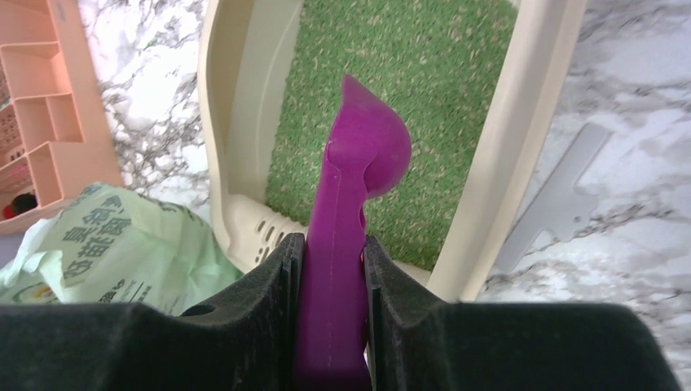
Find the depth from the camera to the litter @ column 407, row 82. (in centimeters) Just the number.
35
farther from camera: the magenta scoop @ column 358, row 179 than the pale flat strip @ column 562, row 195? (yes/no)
No
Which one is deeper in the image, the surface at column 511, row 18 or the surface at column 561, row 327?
surface at column 511, row 18
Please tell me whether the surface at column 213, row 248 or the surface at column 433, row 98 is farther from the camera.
surface at column 213, row 248
